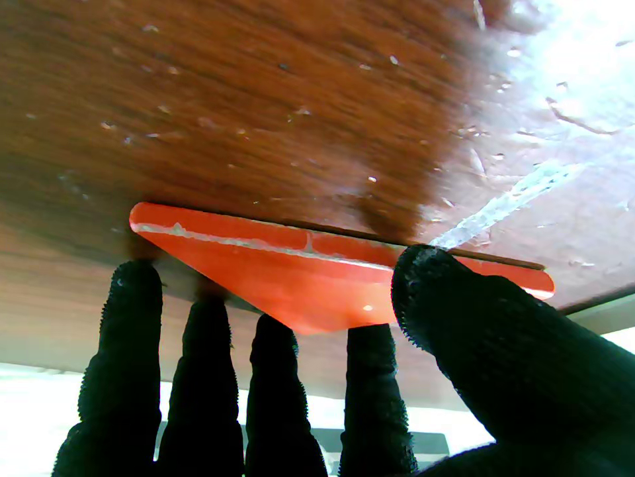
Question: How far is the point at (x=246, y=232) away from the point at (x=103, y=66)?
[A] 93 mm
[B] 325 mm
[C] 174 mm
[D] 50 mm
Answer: [D]

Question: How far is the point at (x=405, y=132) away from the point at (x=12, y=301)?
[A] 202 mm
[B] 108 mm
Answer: [A]

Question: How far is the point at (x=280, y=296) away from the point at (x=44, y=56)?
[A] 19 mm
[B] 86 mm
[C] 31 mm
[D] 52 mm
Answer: [B]

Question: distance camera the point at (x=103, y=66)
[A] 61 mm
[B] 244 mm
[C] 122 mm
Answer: [A]

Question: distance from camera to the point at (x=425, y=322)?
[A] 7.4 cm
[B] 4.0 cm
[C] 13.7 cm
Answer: [A]

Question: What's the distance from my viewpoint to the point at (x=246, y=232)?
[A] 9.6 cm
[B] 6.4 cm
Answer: [A]

